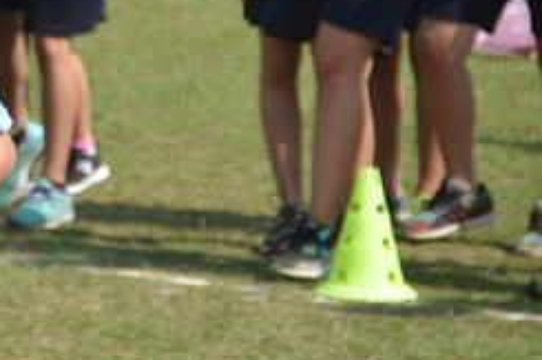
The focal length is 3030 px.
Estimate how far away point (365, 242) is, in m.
8.555
